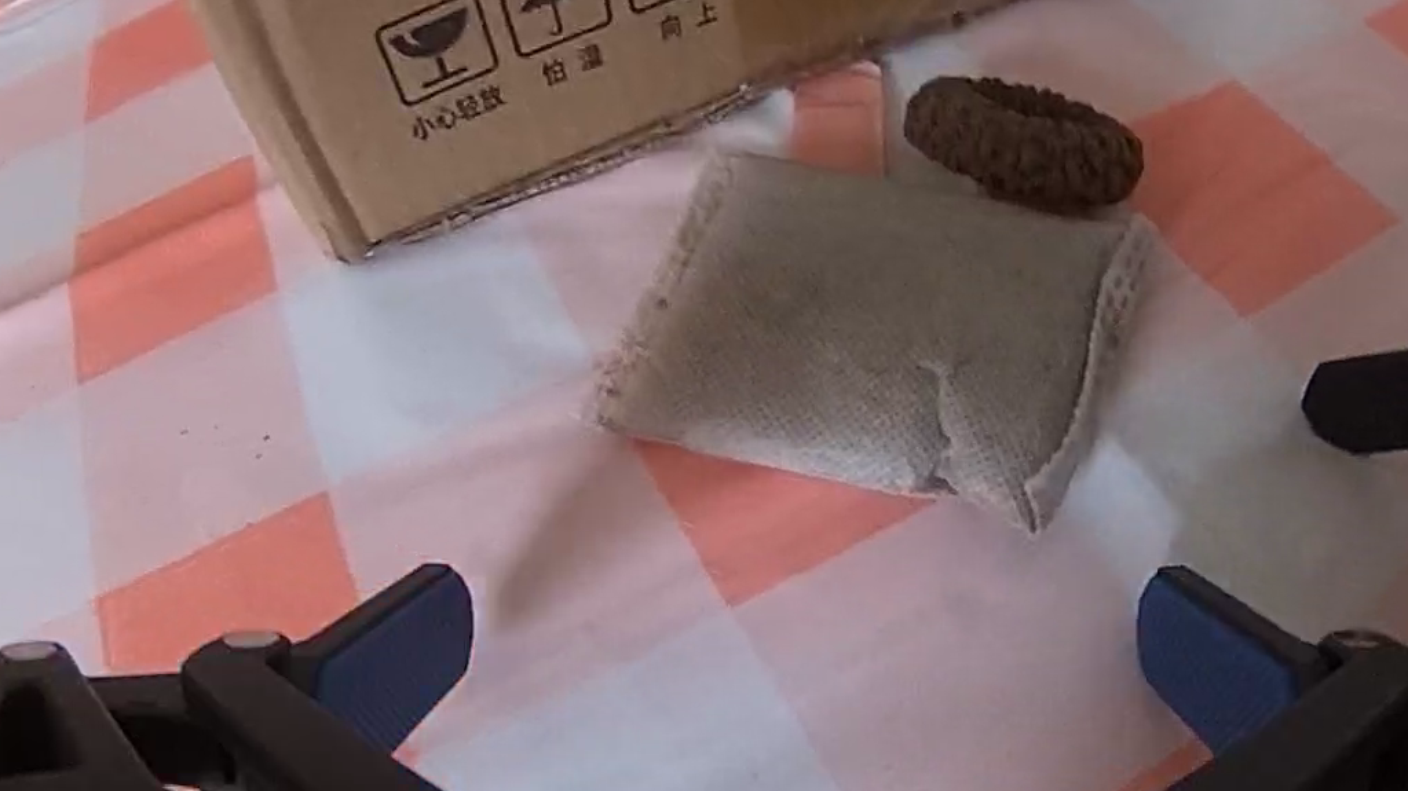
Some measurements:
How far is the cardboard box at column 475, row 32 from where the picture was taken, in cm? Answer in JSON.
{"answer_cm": 18.1}

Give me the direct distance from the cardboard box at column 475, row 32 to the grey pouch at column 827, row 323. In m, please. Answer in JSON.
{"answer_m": 0.086}

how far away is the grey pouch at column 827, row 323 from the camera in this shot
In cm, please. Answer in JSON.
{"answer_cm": 17.3}

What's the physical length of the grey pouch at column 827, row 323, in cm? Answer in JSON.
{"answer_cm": 8.3}

